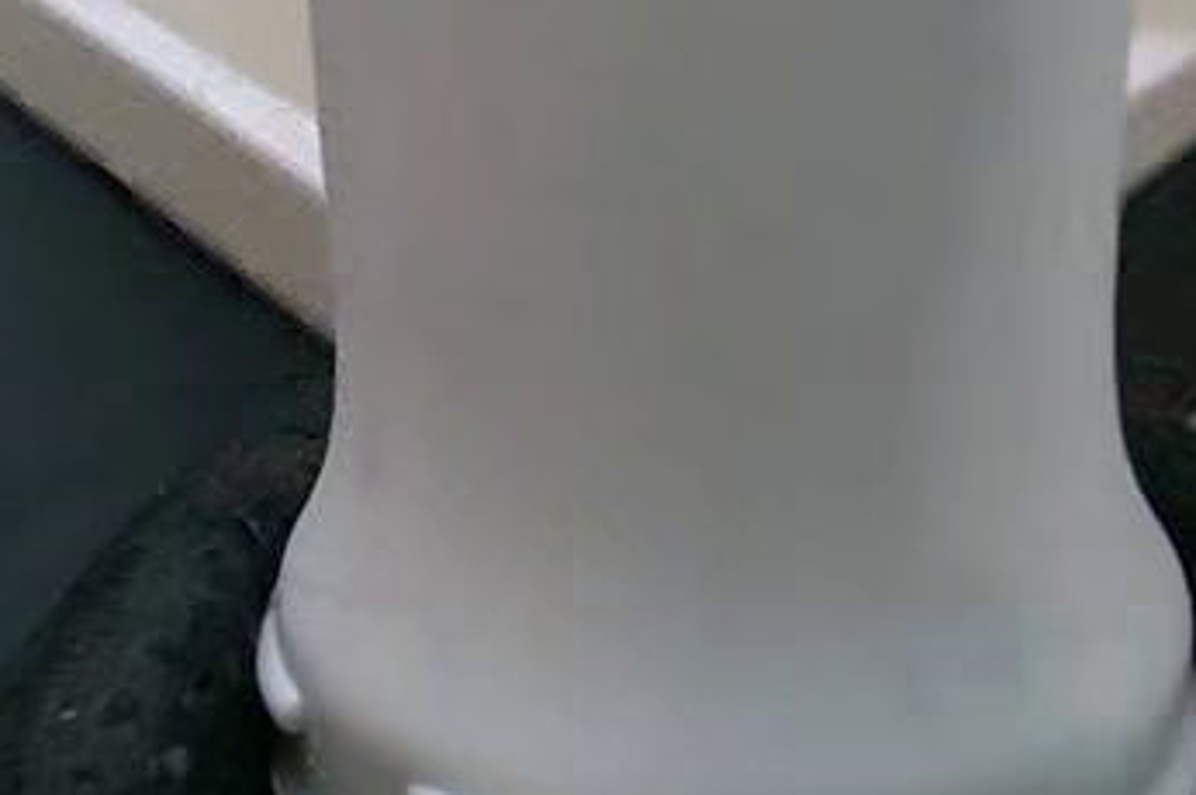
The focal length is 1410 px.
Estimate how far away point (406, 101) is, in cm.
5.9
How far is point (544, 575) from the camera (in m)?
0.059
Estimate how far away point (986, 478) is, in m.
0.058
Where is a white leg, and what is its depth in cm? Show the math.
Pixel: (724, 665)
Edge pixels: (340, 328), (1107, 328)
Apparent span = 1107 − 340 = 767 px
Actual span ≈ 3.4 cm
Distance = focal length × actual span ÷ apparent span = 1410 × 3.4 ÷ 767 = 6.3 cm
